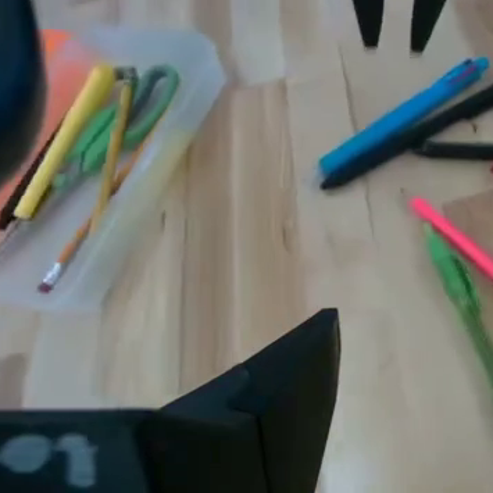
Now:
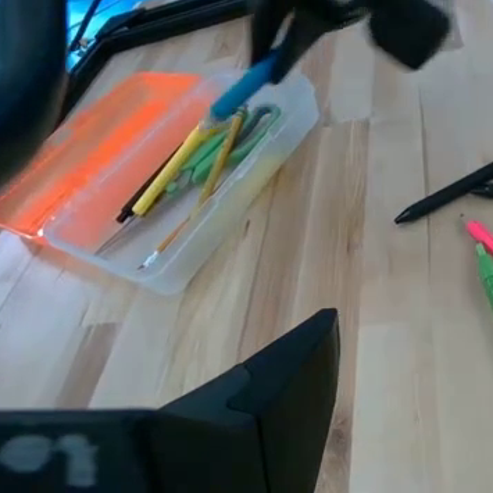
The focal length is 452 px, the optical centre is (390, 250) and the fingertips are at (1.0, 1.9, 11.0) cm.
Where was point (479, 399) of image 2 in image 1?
[447, 390]
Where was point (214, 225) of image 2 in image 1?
[127, 224]
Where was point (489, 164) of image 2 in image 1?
[424, 121]
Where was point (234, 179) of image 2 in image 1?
[141, 166]
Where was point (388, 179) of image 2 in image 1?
[315, 150]
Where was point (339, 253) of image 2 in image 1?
[276, 242]
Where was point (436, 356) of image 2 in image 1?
[398, 349]
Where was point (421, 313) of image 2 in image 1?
[376, 302]
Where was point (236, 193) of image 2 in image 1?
[147, 183]
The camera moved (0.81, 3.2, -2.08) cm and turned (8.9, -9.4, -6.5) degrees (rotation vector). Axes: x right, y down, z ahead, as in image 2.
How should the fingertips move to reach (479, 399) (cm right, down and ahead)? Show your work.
Match in image 1: (447, 390)
Lens distortion: small
Corrected for the turn = (447, 390) rotated by (-8.9, 9.4, 6.5) degrees = (509, 489)
Parallax in y = 489 - 399 = 90 px
Pixels from centre = 489 - 250 = 239 px
Depth = (focal length * move down - pixels from centre * move ahead) / parallax = (452 * 3.2 - 239 * (-2.08)) / 90 = (1446.4 - (-497.12)) / 90 = 1943.52 / 90 = 21.6 cm
Right of the camera = (x - centre x) * depth / focal length = (479 - 390) * 21.6 / 452 = 4.3 cm
Down from the camera = (y - centre y) * depth / focal length = (399 - 250) * 21.6 / 452 = 7.1 cm
Offset = (right, down, depth) - fingertips = (4.3, 7.1, 21.6) - (1.0, 1.9, 11.0) = (3.3, 5.2, 10.6) cm
Between the fingers? no
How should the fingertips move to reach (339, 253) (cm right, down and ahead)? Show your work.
Match in image 1: (276, 242)
Lens distortion: small
Corrected for the turn = (276, 242) rotated by (-8.9, 9.4, 6.5) degrees = (349, 303)
Parallax in y = 303 - 253 = 50 px
Pixels from centre = 303 - 250 = 53 px
Depth = (focal length * move down - pixels from centre * move ahead) / parallax = (452 * 3.2 - 53 * (-2.08)) / 50 = (1446.4 - (-110.24)) / 50 = 1556.64 / 50 = 31.1 cm
Right of the camera = (x - centre x) * depth / focal length = (339 - 390) * 31.1 / 452 = -3.5 cm
Down from the camera = (y - centre y) * depth / focal length = (253 - 250) * 31.1 / 452 = 0.2 cm
Offset = (right, down, depth) - fingertips = (-3.5, 0.2, 31.1) - (1.0, 1.9, 11.0) = (-4.5, -1.7, 20.1) cm
Between the fingers? no
